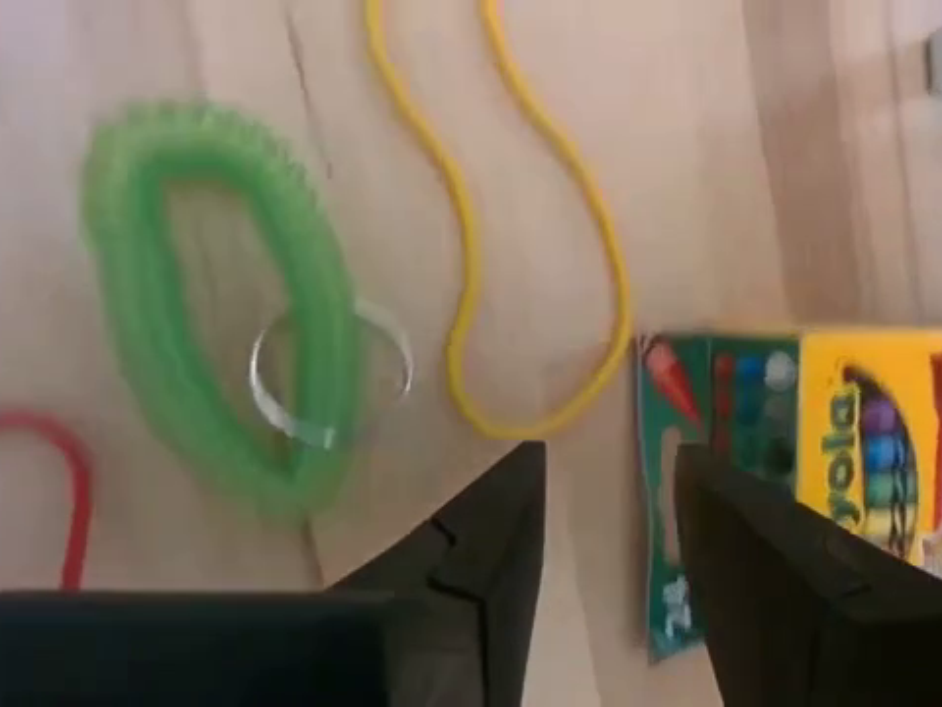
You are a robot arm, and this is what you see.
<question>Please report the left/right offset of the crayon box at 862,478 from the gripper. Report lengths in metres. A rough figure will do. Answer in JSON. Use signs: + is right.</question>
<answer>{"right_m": 0.05}</answer>
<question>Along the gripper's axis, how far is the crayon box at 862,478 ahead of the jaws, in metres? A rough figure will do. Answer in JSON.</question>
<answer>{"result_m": 0.01}</answer>
